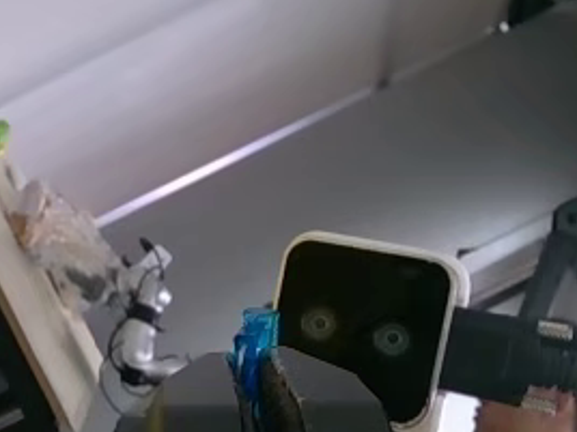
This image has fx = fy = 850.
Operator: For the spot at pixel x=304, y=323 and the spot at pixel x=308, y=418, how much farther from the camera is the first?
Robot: 5.3 inches.
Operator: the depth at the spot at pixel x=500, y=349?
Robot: 8.1 inches.
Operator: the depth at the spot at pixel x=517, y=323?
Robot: 8.3 inches.
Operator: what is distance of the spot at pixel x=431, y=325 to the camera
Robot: 8.1 inches.
